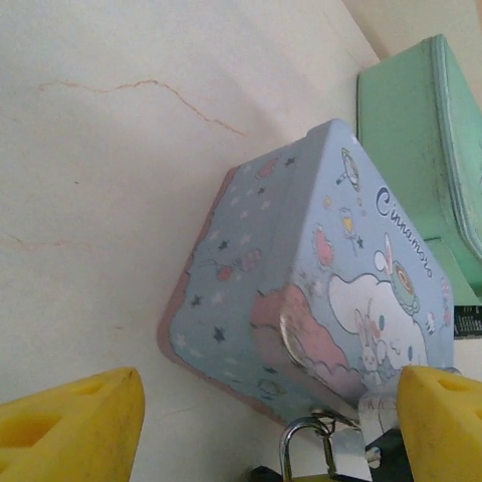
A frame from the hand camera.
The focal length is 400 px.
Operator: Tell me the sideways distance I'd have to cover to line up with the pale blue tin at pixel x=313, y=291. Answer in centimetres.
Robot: right: 1.7 centimetres
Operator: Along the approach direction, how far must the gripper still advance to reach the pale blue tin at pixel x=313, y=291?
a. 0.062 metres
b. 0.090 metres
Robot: a.
